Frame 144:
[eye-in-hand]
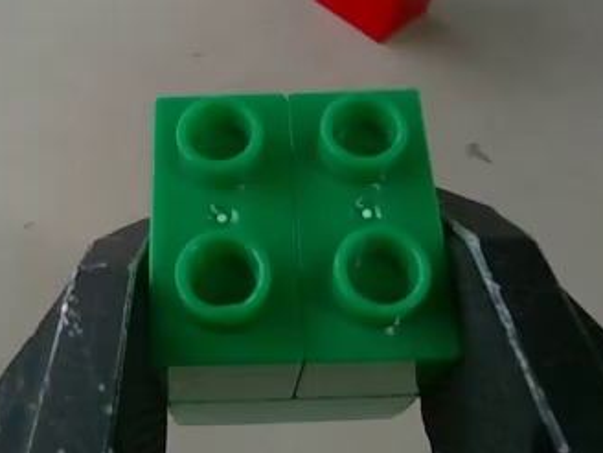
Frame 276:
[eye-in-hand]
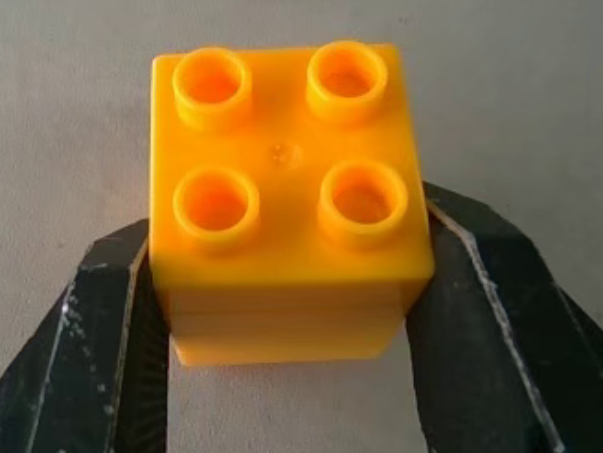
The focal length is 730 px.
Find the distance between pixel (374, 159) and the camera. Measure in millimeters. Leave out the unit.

90

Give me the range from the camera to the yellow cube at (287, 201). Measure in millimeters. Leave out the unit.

87

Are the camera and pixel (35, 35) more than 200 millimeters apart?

no

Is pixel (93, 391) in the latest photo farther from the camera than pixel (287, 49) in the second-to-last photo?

no

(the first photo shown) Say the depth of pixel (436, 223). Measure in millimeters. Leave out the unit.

85

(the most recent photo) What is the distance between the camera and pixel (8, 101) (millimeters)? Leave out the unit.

120

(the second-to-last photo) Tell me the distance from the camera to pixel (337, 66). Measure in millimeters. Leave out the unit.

240

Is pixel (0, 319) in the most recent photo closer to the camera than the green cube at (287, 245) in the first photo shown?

no

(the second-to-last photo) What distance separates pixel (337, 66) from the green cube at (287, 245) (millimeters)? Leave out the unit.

167

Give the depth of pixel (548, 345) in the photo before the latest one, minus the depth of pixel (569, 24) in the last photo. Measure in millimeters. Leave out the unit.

-68

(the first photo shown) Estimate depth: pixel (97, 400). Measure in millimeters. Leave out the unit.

62

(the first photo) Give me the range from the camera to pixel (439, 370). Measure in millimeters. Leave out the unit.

83

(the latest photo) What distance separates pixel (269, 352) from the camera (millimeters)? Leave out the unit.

95

